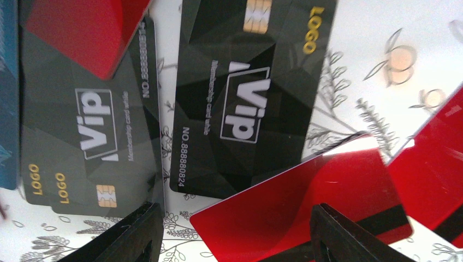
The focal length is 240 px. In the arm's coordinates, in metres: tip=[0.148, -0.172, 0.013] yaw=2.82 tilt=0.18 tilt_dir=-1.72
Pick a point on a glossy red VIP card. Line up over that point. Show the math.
Glossy red VIP card: at (253, 226)
Going straight down, the gripper lands at: (237, 203)
Gap right in the picture ~ 0.007 m
Gap up in the picture ~ -0.011 m
Picture right, in the arm's axes = (cos(yaw), sin(yaw)) = (cos(2.82), sin(2.82)) = (-0.949, 0.316)
Picture up, in the arm's axes = (-sin(yaw), cos(yaw)) = (-0.316, -0.949)
Move = gap right * picture right + gap up * picture up = 0.007 * (-0.949, 0.316) + (-0.011) * (-0.316, -0.949) = (-0.003, 0.013) m
Target = tip + move = (0.148, -0.172) + (-0.003, 0.013) = (0.145, -0.159) m
Distance to move = sqrt((-0.003)**2 + 0.013**2) = 0.013 m
Lined up to begin with (within 0.02 m)? 0.013 < 0.02, so yes
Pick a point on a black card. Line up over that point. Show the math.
Black card: at (254, 41)
Going straight down, the gripper lands at: (237, 203)
Gap right in the picture ~ 0.007 m
Gap up in the picture ~ 0.067 m
Picture right, in the arm's axes = (cos(yaw), sin(yaw)) = (cos(2.82), sin(2.82)) = (-0.949, 0.316)
Picture up, in the arm's axes = (-sin(yaw), cos(yaw)) = (-0.316, -0.949)
Move = gap right * picture right + gap up * picture up = 0.007 * (-0.949, 0.316) + 0.067 * (-0.316, -0.949) = (-0.028, -0.061) m
Target = tip + move = (0.148, -0.172) + (-0.028, -0.061) = (0.120, -0.233) m
Distance to move = sqrt((-0.028)**2 + (-0.061)**2) = 0.067 m
Lined up to begin with (within 0.02 m)? 0.067 >= 0.02, so no
